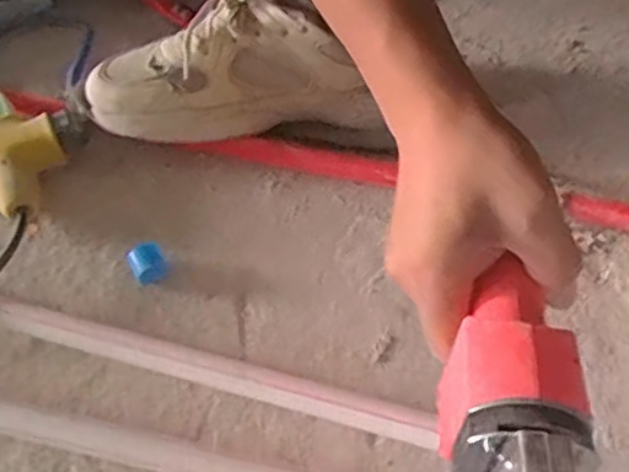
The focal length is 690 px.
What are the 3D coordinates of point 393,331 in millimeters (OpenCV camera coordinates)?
(54, 64, 473)

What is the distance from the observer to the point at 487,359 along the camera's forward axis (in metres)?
0.29

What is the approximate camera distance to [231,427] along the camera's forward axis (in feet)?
1.43

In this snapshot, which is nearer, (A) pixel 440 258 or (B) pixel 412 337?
(A) pixel 440 258

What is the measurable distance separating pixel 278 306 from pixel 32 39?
0.39 meters

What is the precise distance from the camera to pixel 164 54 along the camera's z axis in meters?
0.52

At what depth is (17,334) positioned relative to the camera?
0.47 metres

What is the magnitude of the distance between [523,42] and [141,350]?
17.71 inches

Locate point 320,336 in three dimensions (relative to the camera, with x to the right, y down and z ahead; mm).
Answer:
(4, 67, 471)

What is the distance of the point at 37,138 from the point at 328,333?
0.28 metres

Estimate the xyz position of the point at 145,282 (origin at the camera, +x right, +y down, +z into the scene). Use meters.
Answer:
(-0.120, 0.032, 0.492)

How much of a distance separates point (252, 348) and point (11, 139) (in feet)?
0.87

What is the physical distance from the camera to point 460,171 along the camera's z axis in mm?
327

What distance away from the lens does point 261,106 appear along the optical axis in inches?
21.55

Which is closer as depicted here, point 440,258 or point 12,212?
point 440,258

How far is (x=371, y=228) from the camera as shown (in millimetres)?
525

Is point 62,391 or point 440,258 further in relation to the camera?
point 62,391

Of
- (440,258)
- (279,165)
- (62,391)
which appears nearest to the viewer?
(440,258)

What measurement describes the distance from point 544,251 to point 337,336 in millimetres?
187

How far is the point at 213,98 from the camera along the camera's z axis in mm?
531

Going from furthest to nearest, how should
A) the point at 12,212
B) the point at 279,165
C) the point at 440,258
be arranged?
the point at 279,165 > the point at 12,212 > the point at 440,258

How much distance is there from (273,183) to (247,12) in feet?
0.44

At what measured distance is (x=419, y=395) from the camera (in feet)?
1.45
